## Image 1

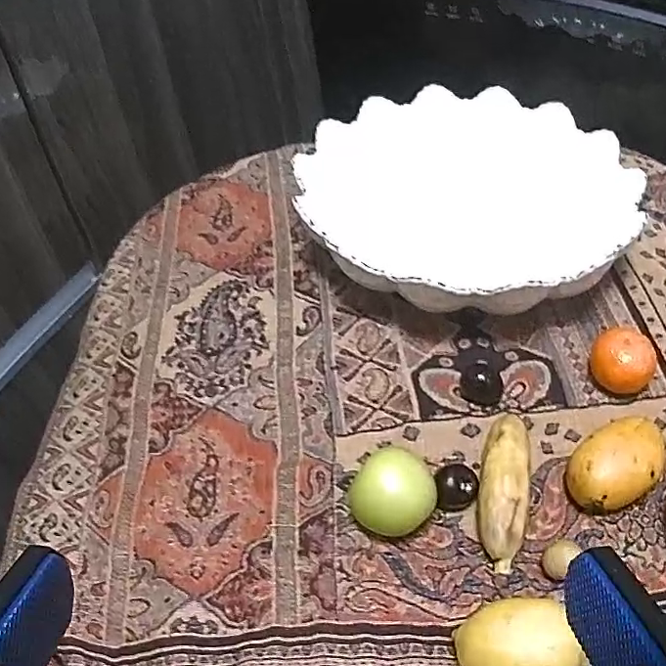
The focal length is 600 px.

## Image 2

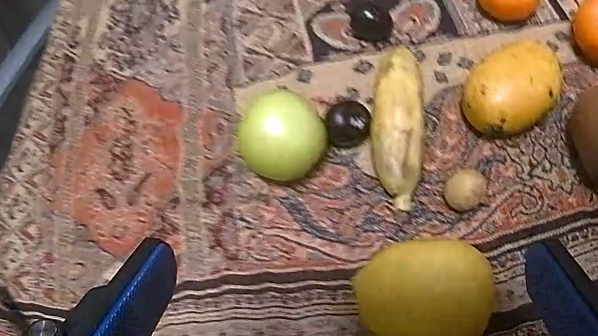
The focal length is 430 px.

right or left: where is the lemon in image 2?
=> Right.
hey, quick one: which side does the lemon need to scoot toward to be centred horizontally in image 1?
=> Left.
